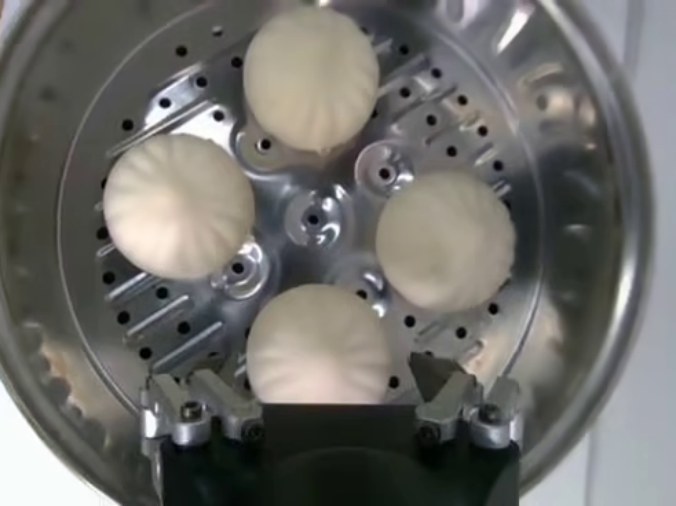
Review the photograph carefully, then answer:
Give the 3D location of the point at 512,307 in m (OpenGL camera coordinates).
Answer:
(0.103, -0.032, -0.275)

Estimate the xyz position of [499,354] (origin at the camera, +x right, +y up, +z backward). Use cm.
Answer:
(9.4, -5.9, -27.2)

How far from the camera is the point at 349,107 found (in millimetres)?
241

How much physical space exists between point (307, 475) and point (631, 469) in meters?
0.383

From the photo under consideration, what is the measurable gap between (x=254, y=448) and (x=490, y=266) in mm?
147

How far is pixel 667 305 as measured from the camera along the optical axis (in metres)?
0.395

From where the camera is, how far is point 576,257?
0.244m

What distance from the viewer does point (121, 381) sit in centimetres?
23.5

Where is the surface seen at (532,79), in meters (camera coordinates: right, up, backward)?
(0.103, 0.093, -0.249)

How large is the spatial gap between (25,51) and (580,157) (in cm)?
26.3

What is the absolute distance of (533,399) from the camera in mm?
213

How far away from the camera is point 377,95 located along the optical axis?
0.901 feet

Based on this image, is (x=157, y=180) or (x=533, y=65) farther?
(x=533, y=65)

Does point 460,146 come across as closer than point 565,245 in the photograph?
No

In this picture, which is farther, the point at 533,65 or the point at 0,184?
the point at 533,65

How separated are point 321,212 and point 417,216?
0.061 meters

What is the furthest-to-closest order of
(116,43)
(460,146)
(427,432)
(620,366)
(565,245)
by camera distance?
(460,146) > (565,245) > (116,43) > (620,366) > (427,432)

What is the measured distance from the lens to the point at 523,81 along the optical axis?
25.6 cm

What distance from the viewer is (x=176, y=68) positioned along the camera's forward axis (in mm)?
258

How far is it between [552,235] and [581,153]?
5.3cm

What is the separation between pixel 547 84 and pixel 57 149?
0.838ft

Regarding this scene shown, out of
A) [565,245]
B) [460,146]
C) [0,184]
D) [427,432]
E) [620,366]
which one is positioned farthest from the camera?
[460,146]

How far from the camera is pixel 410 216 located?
0.234 metres
